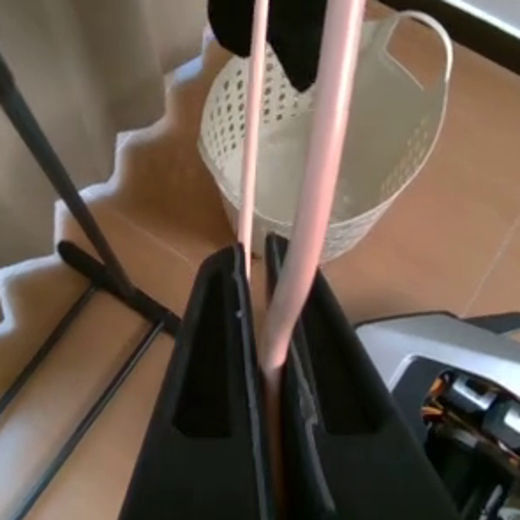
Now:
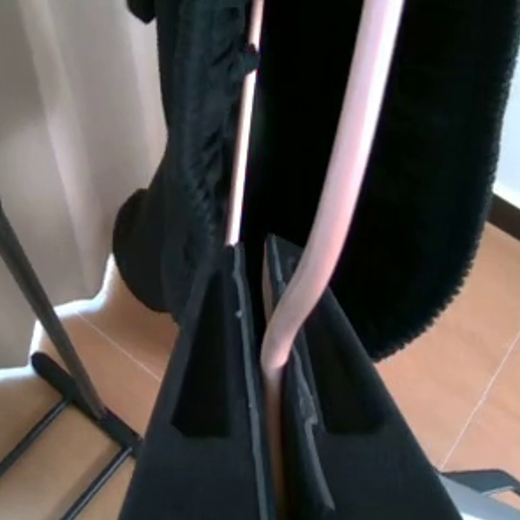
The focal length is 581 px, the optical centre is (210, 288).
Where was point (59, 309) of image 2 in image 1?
[81, 194]
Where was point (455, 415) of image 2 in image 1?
[474, 268]
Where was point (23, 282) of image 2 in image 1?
[44, 162]
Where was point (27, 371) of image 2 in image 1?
[55, 259]
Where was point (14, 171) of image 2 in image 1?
[16, 54]
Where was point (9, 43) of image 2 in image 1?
out of view
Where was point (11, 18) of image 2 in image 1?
out of view
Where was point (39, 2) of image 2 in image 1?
out of view
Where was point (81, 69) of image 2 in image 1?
out of view
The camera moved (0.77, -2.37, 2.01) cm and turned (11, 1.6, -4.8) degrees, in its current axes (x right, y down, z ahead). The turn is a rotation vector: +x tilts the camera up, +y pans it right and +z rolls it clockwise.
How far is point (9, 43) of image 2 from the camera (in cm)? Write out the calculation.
In image 1: out of view, so can't triangulate
Depth by eye ≈ 67.8 cm
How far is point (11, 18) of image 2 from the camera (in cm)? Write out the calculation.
In image 1: out of view, so can't triangulate
Depth by eye ≈ 65.6 cm
